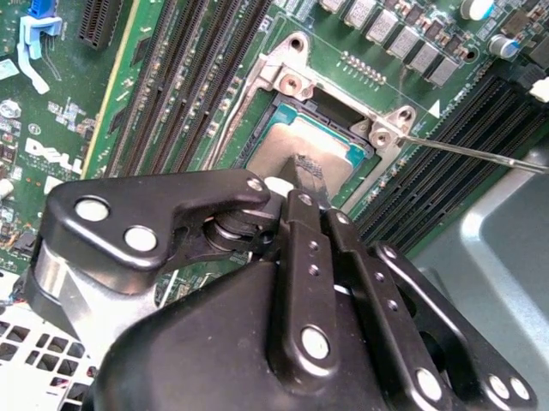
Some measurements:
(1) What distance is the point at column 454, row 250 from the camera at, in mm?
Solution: Around 175 millimeters.
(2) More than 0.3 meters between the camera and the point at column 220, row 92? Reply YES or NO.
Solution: NO
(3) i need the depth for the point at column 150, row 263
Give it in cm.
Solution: Close to 6.5 centimeters.
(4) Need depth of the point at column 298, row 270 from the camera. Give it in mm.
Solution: 79 millimeters from the camera.
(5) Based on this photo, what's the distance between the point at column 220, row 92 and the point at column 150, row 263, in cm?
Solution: Roughly 9.4 centimeters in a straight line.
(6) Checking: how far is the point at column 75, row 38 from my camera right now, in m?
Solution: 0.129 meters from the camera.
